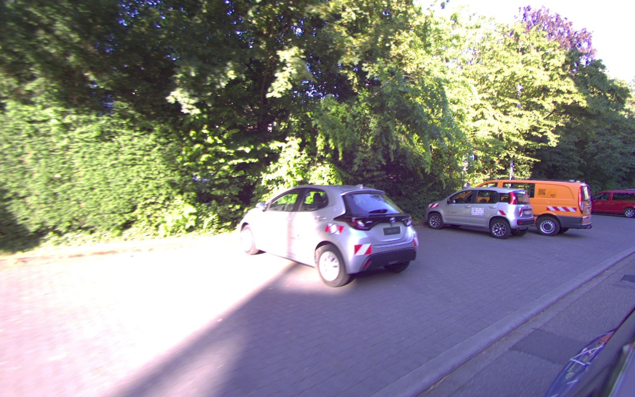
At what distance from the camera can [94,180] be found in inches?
264

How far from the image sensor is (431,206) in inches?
497

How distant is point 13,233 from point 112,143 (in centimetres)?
232

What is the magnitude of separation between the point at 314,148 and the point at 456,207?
5.48 metres

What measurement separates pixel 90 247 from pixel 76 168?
60.5 inches

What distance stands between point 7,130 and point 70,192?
1.41 metres

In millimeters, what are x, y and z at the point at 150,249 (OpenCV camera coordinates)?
(-3412, 1005, 6770)

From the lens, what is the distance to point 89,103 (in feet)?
21.7

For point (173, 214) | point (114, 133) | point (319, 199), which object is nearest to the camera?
point (319, 199)

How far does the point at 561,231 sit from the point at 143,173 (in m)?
14.4

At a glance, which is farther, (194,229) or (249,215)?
(194,229)

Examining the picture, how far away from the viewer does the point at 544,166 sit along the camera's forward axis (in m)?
22.1

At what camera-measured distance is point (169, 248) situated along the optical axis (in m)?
7.02

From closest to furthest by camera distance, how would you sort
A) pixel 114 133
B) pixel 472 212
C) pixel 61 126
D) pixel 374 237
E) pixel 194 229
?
pixel 374 237 < pixel 61 126 < pixel 114 133 < pixel 194 229 < pixel 472 212

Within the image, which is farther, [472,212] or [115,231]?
[472,212]

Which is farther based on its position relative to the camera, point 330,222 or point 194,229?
point 194,229

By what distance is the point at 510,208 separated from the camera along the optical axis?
10.5 metres

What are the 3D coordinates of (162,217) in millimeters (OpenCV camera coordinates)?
(-3532, 424, 7559)

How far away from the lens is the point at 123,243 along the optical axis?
697 cm

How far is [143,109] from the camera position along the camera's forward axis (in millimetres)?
7323

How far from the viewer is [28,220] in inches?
243

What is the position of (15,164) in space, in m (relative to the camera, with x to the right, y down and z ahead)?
(-5.49, -0.59, 5.99)

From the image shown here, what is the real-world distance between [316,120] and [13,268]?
5.81m
